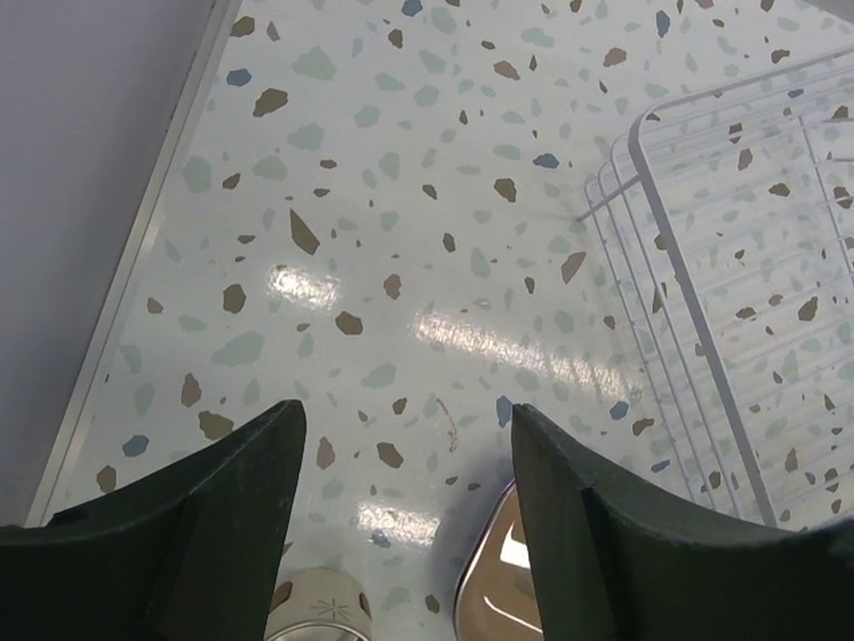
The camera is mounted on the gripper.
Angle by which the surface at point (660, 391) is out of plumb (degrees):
90
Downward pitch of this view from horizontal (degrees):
80
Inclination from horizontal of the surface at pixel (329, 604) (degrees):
89
